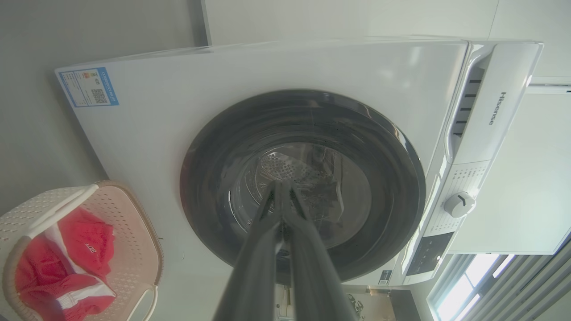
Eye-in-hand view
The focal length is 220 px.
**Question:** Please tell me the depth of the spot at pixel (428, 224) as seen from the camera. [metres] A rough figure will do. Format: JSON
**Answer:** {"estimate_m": 0.51}

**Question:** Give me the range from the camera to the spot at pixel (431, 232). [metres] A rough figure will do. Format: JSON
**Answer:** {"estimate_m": 0.53}

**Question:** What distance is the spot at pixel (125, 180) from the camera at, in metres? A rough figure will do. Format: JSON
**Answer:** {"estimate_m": 0.51}

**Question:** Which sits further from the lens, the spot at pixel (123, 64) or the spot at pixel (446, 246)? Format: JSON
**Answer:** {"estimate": "spot at pixel (446, 246)"}

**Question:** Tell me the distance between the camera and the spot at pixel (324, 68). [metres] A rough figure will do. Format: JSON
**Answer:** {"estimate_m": 0.34}

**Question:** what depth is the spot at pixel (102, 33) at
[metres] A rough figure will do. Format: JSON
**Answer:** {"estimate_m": 0.52}

